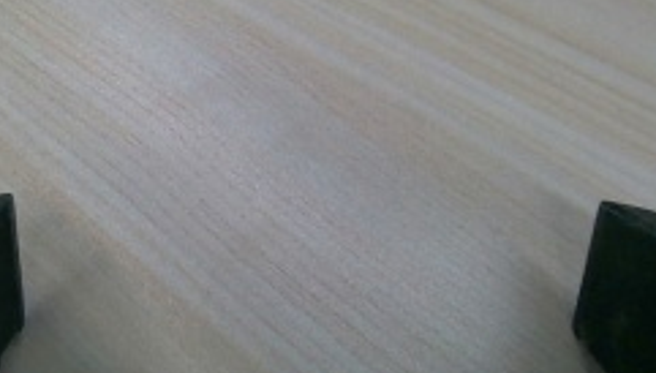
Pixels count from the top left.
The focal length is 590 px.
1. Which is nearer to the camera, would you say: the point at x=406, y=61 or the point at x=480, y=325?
The point at x=480, y=325.
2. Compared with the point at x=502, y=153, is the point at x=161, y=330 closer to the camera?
Yes.
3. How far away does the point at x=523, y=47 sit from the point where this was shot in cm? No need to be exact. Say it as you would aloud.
Thirteen centimetres.
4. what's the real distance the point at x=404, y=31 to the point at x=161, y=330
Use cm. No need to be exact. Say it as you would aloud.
Eight centimetres.
